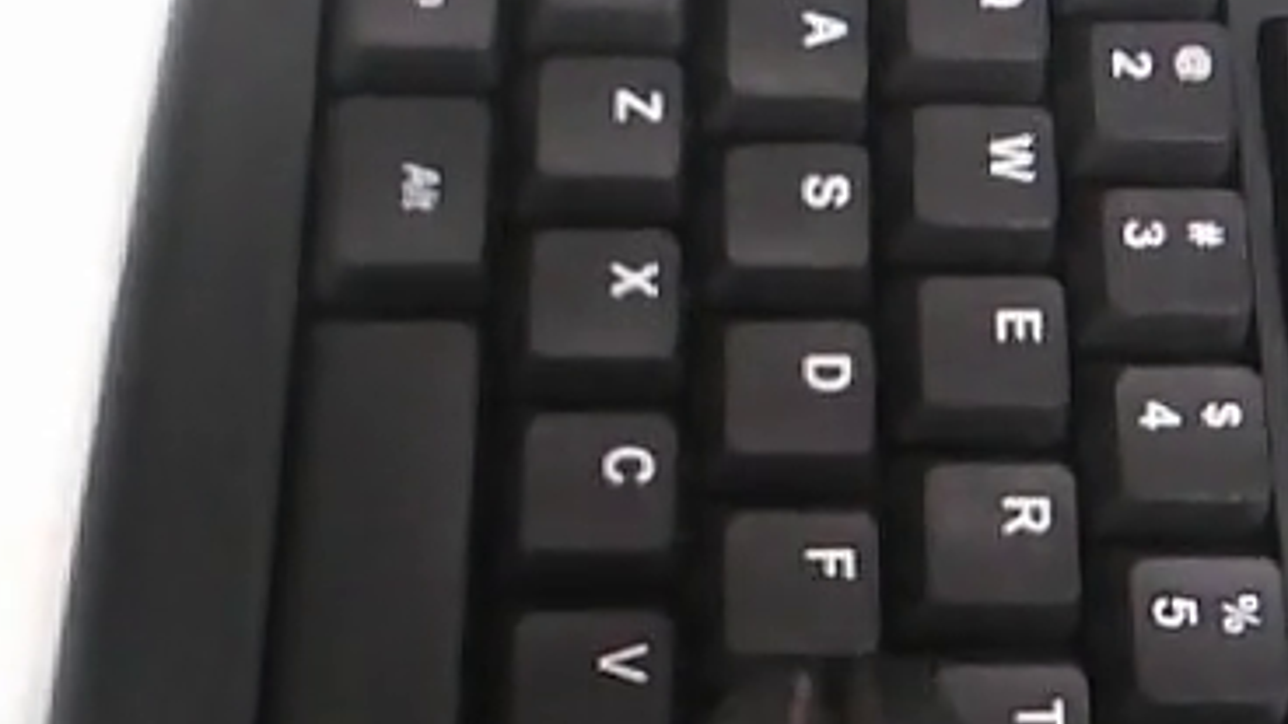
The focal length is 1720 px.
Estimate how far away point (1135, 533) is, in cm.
16.5
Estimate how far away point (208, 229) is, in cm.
17.3
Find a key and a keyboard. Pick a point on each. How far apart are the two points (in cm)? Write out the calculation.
Key: pixel (404, 162), depth ≈ 17.2 cm
Keyboard: pixel (824, 169), depth ≈ 17.3 cm
Difference in the image plane ≈ 4.2 cm
Depth difference = 17.3 − 17.2 = 0.1 cm
Straight-line distance = √(difference in the image plane² + depth difference²) = √(4.2² + 0.1²) = 4.2 cm
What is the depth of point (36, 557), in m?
0.175
